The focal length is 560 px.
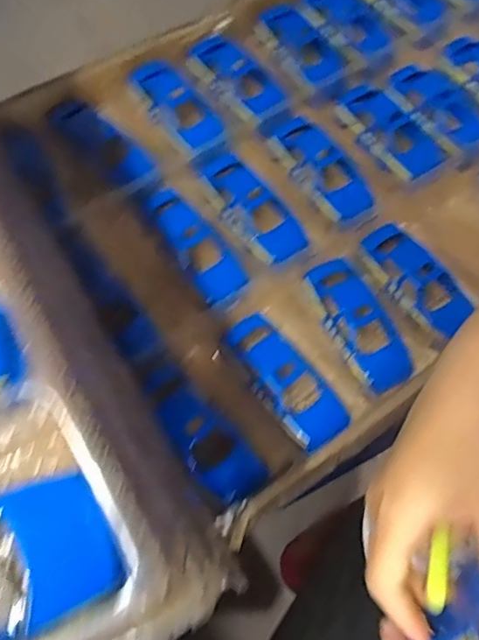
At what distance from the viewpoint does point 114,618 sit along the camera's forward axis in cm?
16.7

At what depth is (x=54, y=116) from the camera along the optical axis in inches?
22.95

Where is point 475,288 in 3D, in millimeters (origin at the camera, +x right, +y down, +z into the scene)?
(222, -29, 510)

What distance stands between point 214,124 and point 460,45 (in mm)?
297

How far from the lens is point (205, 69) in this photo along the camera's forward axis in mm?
627

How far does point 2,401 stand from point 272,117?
1.504ft

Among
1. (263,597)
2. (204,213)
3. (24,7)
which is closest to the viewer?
(204,213)

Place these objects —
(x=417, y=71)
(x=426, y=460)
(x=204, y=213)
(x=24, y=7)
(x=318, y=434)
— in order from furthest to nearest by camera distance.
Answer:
(x=24, y=7)
(x=417, y=71)
(x=204, y=213)
(x=318, y=434)
(x=426, y=460)

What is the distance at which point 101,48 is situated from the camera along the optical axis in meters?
1.887

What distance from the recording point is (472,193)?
561 mm

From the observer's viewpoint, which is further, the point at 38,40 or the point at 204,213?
the point at 38,40

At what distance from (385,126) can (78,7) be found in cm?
158.3

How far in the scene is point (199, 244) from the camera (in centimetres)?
53.4

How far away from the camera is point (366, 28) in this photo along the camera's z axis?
660mm

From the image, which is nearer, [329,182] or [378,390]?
[378,390]

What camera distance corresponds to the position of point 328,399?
46.0 cm

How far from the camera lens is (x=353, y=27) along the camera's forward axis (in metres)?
0.659

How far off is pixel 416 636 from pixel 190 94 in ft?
1.753

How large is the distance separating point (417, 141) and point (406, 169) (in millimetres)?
43

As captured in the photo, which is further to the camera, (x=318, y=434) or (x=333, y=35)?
(x=333, y=35)

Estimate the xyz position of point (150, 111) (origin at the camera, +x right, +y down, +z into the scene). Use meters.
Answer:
(-0.087, -0.207, 0.599)

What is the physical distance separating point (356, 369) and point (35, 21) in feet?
5.812

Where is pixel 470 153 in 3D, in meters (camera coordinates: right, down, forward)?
(0.236, -0.167, 0.568)
